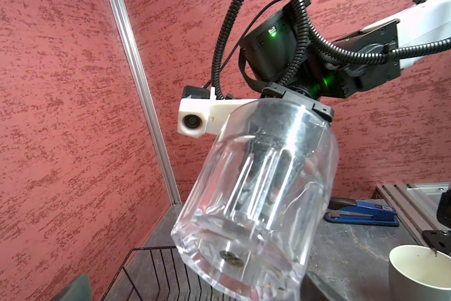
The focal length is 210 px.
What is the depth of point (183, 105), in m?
0.221
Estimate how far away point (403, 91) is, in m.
0.573
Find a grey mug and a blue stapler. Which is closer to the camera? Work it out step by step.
Grey mug: at (421, 287), depth ≈ 30.3 cm
Blue stapler: at (377, 214), depth ≈ 53.4 cm
Compare the depths: 30.3 < 53.4
Closer: grey mug
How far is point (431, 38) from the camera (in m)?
0.229
